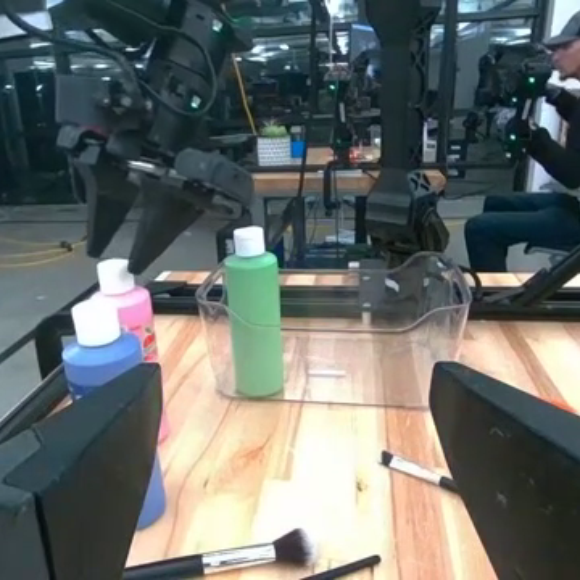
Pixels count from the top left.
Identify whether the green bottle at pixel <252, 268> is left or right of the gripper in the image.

left

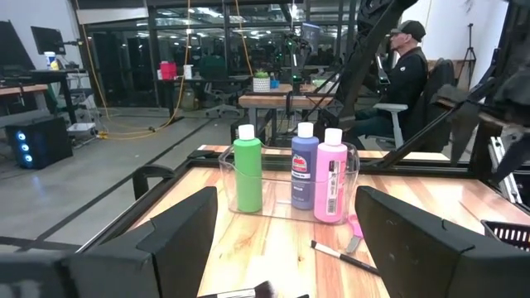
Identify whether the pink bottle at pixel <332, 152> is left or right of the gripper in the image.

right

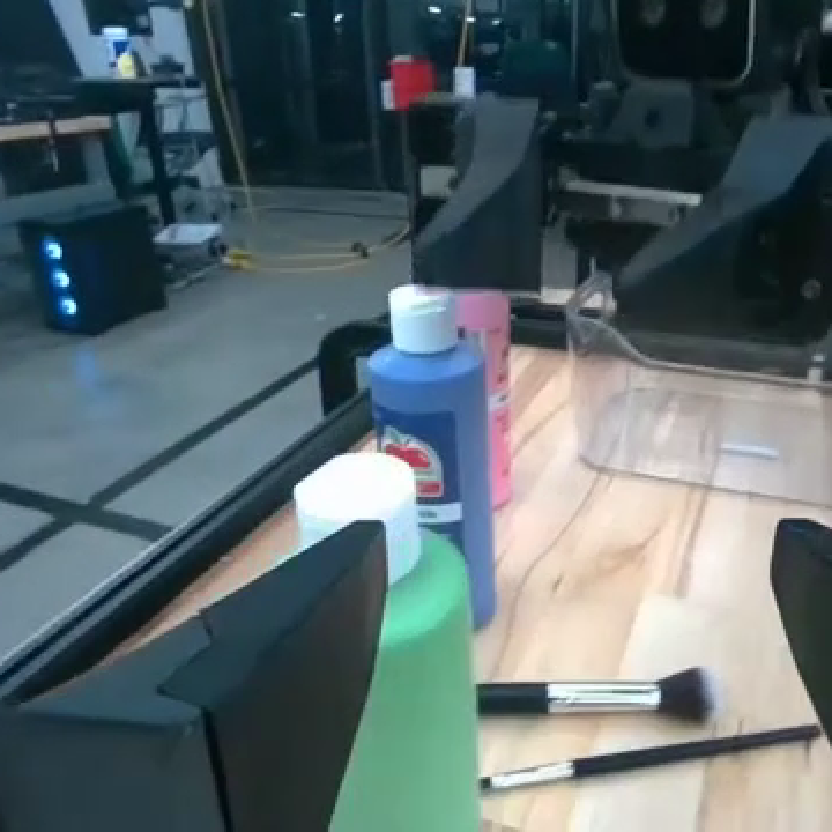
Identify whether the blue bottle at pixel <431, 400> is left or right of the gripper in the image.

left

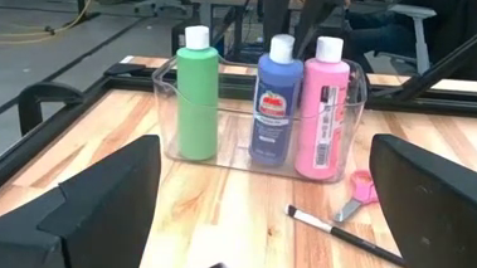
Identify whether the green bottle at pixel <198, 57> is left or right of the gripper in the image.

left

